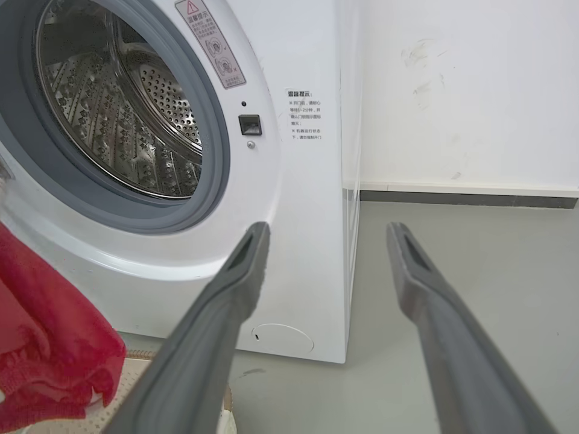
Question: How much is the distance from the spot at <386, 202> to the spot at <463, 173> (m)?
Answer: roughly 0.254 m

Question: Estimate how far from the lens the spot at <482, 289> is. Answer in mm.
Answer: roughly 658 mm

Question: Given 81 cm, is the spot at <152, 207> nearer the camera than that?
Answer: yes

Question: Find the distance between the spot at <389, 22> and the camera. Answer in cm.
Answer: roughly 69.5 cm

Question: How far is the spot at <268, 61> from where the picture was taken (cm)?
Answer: roughly 26.1 cm

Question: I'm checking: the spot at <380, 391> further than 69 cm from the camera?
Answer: no

